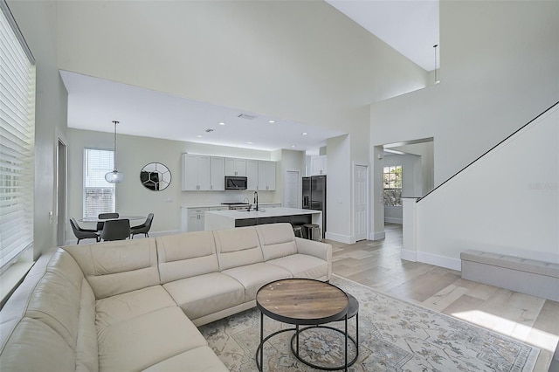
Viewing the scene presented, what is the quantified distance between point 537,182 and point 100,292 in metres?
5.52

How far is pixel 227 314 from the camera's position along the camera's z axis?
2.44 meters

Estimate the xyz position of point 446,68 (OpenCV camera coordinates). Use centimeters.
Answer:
(369, -259, 558)

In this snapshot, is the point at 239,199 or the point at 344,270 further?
the point at 239,199

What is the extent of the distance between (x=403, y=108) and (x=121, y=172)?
24.2 feet

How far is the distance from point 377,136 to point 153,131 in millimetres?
5812

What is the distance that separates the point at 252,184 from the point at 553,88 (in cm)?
730

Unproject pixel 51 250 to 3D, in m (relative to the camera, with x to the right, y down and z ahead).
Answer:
(-2.12, 0.59, 2.34)

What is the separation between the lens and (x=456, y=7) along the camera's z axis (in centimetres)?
547

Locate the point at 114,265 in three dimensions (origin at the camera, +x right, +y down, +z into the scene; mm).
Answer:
(-1559, 757, 2395)

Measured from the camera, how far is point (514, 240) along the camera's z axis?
3.77m

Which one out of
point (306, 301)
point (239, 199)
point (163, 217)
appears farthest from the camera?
point (239, 199)

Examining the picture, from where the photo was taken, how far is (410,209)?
4.91 meters

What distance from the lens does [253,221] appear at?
518cm

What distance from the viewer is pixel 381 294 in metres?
3.25

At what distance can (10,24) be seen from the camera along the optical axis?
5.28 feet

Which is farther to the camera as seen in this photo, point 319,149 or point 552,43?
point 319,149

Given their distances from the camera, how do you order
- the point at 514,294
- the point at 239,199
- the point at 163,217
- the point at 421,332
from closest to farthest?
the point at 421,332
the point at 514,294
the point at 163,217
the point at 239,199

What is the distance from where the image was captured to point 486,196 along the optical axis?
4.06 meters

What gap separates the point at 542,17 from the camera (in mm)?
4590

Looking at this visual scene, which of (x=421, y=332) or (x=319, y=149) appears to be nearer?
(x=421, y=332)

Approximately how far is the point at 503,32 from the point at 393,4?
7.73ft

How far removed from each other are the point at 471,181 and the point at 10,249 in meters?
5.64
